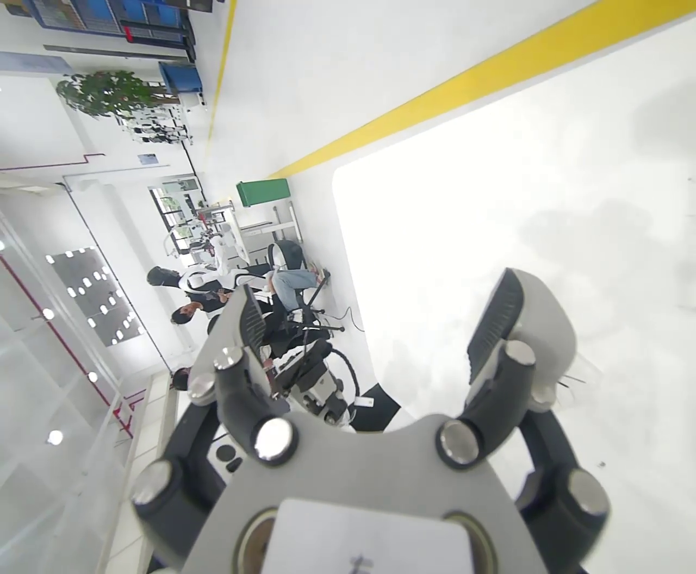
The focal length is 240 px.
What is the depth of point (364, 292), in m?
0.57
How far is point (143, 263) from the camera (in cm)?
535.5
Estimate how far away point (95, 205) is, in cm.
478.8
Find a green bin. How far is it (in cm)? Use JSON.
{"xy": [269, 190], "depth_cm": 252.4}
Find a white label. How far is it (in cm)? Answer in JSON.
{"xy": [315, 537], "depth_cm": 4.4}
